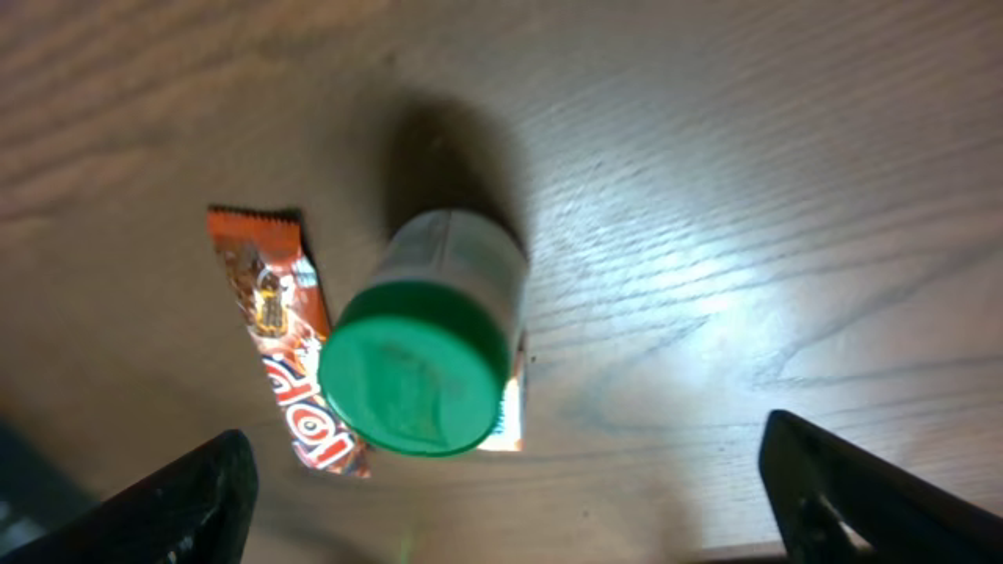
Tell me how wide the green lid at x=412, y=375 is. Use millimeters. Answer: About 61 mm.
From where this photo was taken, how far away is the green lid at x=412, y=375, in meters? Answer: It's 0.170 m away.
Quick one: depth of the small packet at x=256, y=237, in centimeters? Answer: Approximately 24.5 cm.
